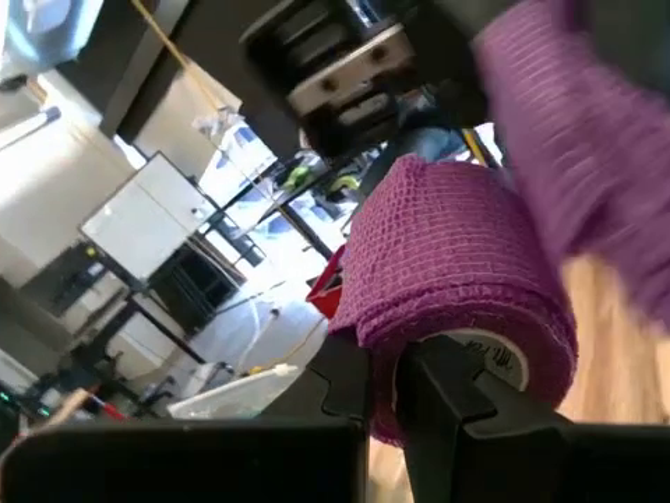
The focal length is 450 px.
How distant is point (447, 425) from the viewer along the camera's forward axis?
6.2cm

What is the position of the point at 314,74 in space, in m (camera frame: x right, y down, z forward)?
(-0.007, -0.064, 0.164)

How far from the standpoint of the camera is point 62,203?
143.44 inches

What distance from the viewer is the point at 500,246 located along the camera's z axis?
97 millimetres

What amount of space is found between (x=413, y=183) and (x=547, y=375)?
53 millimetres

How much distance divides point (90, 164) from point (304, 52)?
13.667ft

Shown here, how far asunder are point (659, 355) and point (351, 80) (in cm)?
34.3

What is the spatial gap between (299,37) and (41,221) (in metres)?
4.126

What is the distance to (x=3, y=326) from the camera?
9.453 ft

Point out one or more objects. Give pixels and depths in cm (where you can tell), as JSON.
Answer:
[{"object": "white core", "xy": [494, 356]}, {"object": "roll", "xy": [440, 266], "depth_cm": 9.3}]

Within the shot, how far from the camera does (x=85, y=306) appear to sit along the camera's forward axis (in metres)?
3.029

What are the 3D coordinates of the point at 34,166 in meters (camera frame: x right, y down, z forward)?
(-2.431, -0.682, 3.601)

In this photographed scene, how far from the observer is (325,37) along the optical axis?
158 mm

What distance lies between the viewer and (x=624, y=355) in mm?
375

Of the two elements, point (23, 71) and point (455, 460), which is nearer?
point (455, 460)

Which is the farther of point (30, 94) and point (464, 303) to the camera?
point (30, 94)

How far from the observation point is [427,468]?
0.072 meters

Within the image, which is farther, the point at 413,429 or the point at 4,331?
the point at 4,331
